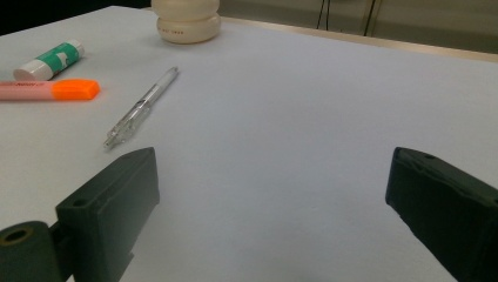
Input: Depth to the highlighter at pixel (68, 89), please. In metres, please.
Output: It's 0.265 m away.
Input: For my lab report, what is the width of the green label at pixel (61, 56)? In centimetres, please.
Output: The green label at pixel (61, 56): about 2.7 cm.
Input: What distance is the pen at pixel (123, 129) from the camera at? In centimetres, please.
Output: It's 21.8 cm away.
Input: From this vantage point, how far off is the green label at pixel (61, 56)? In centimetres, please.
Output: Around 32.3 cm.
